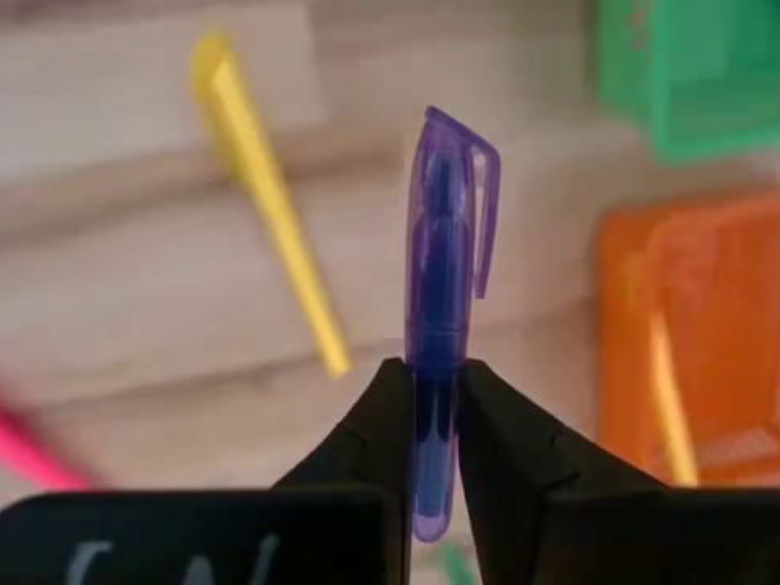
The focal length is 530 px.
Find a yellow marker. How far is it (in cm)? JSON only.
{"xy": [234, 127], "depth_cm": 18.9}
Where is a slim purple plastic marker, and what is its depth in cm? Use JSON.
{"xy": [444, 283], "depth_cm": 10.1}
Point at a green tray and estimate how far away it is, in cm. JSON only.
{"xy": [736, 75], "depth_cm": 20.6}
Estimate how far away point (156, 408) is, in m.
0.242
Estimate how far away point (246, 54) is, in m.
0.190
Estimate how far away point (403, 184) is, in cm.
21.5
